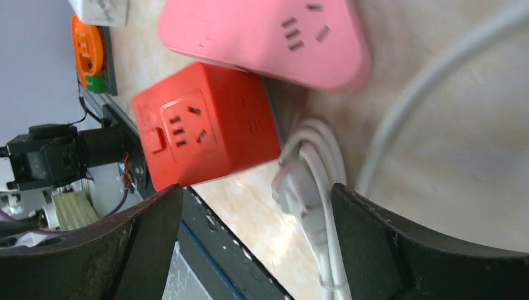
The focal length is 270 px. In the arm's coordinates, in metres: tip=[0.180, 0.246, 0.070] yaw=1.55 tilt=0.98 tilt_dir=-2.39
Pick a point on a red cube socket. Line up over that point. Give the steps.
Red cube socket: at (203, 112)
Where the gripper would land: (283, 180)
Gap right in the image ≈ -0.016 m
Gap up in the image ≈ 0.042 m
Image right, in the arm's axes = (cos(yaw), sin(yaw)) = (cos(1.55), sin(1.55)) = (0.021, 1.000)
Image up, in the arm's axes = (-sin(yaw), cos(yaw)) = (-1.000, 0.021)
Move = gap right × image right + gap up × image up = -0.016 × (0.021, 1.000) + 0.042 × (-1.000, 0.021) = (-0.042, -0.015) m
New position = tip + move = (0.180, 0.246) + (-0.042, -0.015) = (0.138, 0.231) m
Distance to move = √((-0.042)² + (-0.015)²) = 0.045 m
Lined up already (within 0.02 m)? 0.045 ≥ 0.02, so no
